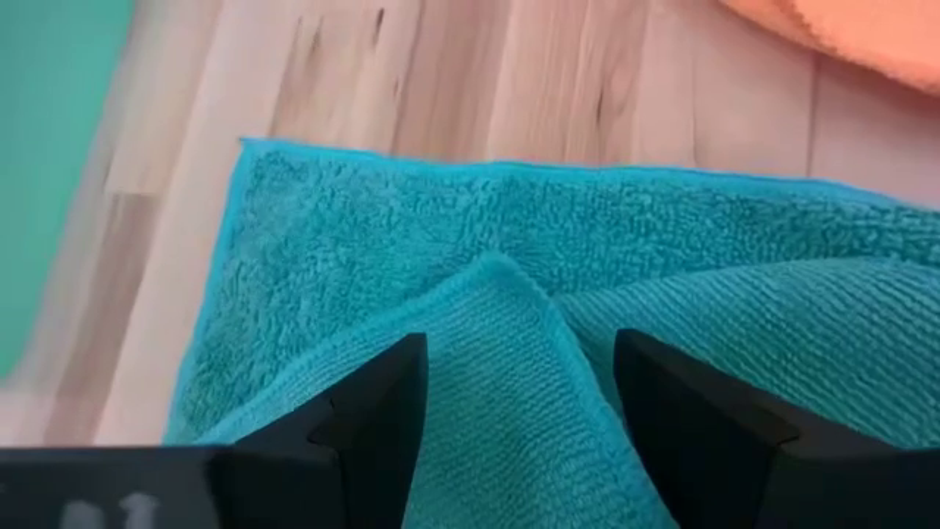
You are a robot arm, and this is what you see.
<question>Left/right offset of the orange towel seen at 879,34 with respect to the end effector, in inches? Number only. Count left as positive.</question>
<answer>-3.4</answer>
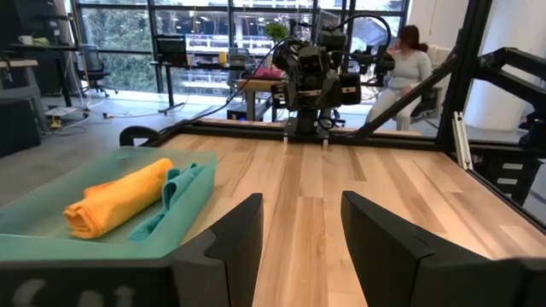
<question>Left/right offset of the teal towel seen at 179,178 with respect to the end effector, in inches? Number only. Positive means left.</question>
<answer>5.4</answer>
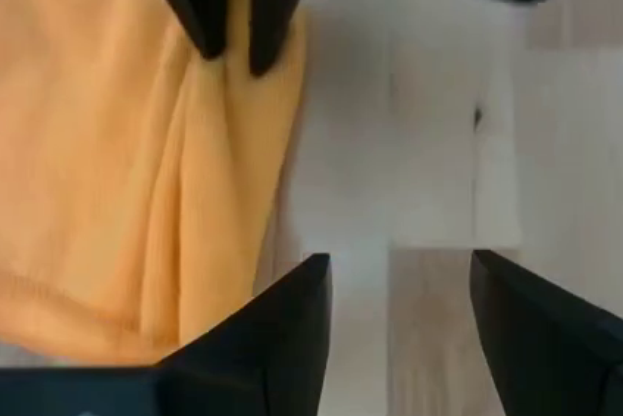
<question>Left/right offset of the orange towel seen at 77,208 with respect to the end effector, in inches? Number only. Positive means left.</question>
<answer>4.7</answer>
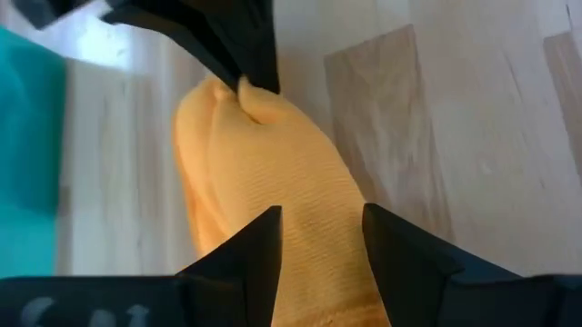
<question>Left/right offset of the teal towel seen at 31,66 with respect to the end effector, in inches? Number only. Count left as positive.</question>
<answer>10.2</answer>
